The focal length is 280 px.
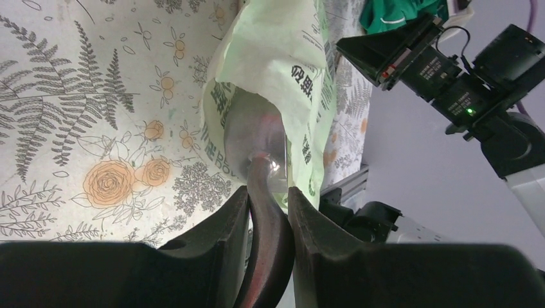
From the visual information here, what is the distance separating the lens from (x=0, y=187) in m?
0.17

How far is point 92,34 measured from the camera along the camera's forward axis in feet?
0.63

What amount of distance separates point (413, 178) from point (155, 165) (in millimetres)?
696

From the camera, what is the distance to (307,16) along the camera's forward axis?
0.20 meters

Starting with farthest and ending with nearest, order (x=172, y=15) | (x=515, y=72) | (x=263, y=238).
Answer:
1. (x=515, y=72)
2. (x=172, y=15)
3. (x=263, y=238)

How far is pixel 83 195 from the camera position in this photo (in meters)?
0.21

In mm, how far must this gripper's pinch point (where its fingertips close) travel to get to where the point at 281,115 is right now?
44

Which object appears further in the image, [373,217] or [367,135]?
[367,135]

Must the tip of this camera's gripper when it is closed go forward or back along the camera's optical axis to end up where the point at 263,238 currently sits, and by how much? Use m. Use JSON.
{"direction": "back", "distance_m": 0.044}

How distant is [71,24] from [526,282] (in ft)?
0.81

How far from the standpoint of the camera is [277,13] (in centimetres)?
18.8

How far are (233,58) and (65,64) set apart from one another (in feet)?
0.39

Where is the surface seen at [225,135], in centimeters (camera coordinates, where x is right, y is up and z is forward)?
(-3.0, 1.3, 16.9)

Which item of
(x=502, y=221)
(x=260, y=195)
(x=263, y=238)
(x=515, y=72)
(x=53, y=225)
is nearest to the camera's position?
(x=263, y=238)

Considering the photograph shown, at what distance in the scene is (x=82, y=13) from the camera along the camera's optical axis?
0.610ft

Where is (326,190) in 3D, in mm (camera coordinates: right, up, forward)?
(112, -73, 595)

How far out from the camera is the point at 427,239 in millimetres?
442

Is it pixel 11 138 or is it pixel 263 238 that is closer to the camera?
pixel 263 238

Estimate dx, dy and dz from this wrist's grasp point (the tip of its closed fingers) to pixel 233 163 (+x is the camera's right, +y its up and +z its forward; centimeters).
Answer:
(-2.2, 1.5, 1.6)

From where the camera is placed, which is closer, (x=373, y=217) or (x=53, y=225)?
(x=53, y=225)

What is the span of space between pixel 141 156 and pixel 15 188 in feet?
0.28

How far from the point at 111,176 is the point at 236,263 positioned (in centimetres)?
18.0

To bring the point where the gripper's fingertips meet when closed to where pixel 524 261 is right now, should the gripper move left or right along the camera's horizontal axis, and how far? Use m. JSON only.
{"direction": "right", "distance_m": 0.032}

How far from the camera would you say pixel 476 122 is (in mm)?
335

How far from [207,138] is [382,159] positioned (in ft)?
2.34

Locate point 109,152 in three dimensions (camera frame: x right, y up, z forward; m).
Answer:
(-0.131, 0.004, 0.219)

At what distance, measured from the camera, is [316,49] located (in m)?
0.20
